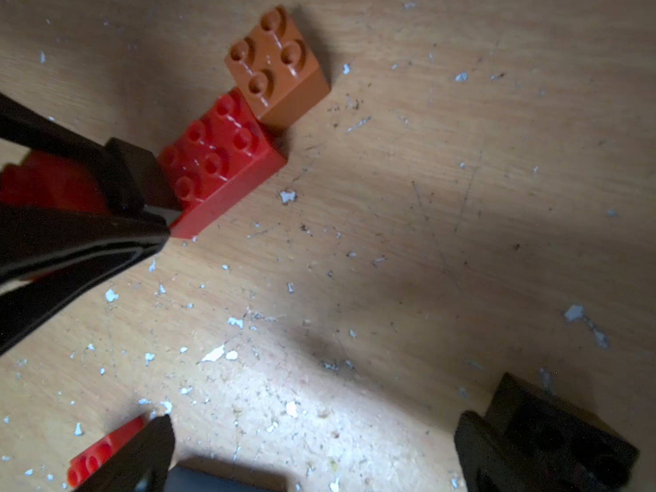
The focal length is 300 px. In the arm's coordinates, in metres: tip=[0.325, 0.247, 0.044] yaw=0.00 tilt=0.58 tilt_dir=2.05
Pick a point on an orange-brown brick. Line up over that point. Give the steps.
Orange-brown brick: pixel (271, 61)
Spot straight below the gripper: (332, 388)
Offset right in the image ≈ -0.020 m
Offset up in the image ≈ 0.127 m
Image right, in the arm's axes = (cos(yaw), sin(yaw)) = (cos(0.00), sin(0.00)) = (1.000, 0.000)
Image up, in the arm's axes = (-sin(yaw), cos(yaw)) = (0.000, 1.000)
Move = offset right × image right + offset up × image up = -0.020 × (1.000, 0.000) + 0.127 × (0.000, 1.000) = (-0.020, 0.127) m
Goal = tip + move = (0.325, 0.247) + (-0.020, 0.127) = (0.305, 0.374) m
Length of the move = √((-0.020)² + 0.127²) = 0.129 m
Lined up to begin with (within 0.02 m)? 0.129 ≥ 0.02, so no
